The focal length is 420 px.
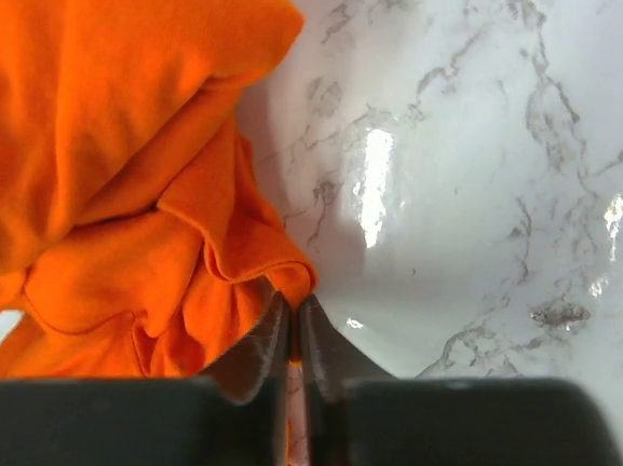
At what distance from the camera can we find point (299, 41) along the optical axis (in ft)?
0.454

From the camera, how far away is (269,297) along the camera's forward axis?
14.5cm

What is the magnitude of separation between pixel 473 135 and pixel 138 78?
0.088m

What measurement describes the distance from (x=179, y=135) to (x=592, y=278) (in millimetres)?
115

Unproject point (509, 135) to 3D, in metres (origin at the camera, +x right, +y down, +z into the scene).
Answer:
(0.053, -0.026, 0.115)

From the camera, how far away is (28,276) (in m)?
0.133

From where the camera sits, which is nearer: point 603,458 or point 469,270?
point 603,458

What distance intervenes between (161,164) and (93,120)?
0.076ft

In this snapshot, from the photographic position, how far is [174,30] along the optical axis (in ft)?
0.296

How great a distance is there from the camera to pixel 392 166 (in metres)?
0.132

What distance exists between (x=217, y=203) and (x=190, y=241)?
0.017 m

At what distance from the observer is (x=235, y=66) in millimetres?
98

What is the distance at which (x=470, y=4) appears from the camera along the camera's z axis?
113 mm

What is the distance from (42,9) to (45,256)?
6.8 centimetres

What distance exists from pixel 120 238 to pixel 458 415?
0.365 ft

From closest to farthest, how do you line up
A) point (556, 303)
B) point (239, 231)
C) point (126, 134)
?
point (126, 134) < point (556, 303) < point (239, 231)

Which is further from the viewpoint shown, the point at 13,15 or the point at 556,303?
the point at 556,303

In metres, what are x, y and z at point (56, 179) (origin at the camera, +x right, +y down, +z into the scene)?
(-0.061, -0.013, 0.098)

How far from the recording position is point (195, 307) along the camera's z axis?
0.489 feet

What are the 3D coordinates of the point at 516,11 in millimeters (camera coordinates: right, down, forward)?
(52, -56, 109)

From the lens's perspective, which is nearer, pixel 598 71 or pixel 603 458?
pixel 603 458

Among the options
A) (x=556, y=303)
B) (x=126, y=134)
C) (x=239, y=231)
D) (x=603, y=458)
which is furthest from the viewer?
(x=239, y=231)

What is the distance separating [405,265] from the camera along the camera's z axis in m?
0.137
